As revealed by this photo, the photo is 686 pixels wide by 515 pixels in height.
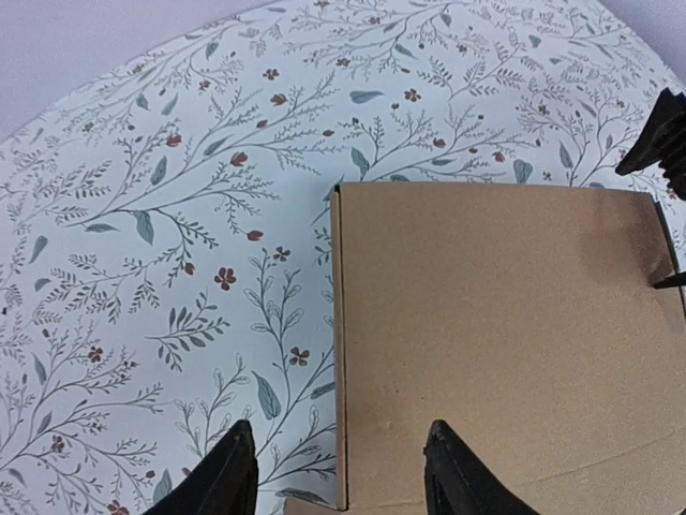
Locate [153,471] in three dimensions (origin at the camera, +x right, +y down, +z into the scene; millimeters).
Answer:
(-135, 160, 209)

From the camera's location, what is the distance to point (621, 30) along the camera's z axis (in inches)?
15.75

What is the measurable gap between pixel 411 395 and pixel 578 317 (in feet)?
0.370

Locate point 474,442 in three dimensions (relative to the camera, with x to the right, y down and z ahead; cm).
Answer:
(7.1, 10.1, 16.8)

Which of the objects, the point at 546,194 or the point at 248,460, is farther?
the point at 546,194

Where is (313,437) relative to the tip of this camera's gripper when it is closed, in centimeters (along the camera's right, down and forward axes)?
(-1.8, 7.0, 12.9)

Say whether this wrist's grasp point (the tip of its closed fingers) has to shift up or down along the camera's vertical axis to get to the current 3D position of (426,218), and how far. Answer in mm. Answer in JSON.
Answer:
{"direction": "up", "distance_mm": 73}

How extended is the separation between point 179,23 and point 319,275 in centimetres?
35.9

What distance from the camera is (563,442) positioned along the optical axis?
16.2 cm

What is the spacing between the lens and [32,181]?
302 mm

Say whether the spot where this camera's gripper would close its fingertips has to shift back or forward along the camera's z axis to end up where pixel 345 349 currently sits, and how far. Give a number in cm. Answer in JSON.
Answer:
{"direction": "forward", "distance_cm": 9.9}

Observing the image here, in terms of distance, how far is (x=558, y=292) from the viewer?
193 millimetres

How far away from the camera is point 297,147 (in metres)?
0.302

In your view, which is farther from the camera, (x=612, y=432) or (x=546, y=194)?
(x=546, y=194)

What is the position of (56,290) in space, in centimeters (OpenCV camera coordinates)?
(-25.4, 3.4, 25.8)

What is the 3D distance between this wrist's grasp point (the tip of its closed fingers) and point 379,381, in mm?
95

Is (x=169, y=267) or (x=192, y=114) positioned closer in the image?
(x=169, y=267)

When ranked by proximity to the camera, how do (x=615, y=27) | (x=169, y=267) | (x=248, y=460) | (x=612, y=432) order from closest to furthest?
(x=248, y=460) → (x=612, y=432) → (x=169, y=267) → (x=615, y=27)

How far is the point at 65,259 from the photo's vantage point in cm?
26.9

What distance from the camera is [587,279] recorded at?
0.194 m

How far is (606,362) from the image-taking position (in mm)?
175

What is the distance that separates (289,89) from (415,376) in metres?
0.279

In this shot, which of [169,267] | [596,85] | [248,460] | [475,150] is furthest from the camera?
[596,85]

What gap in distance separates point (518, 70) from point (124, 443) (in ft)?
1.695

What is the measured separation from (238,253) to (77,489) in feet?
0.799

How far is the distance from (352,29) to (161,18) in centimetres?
22.9

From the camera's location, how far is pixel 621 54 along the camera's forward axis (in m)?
0.373
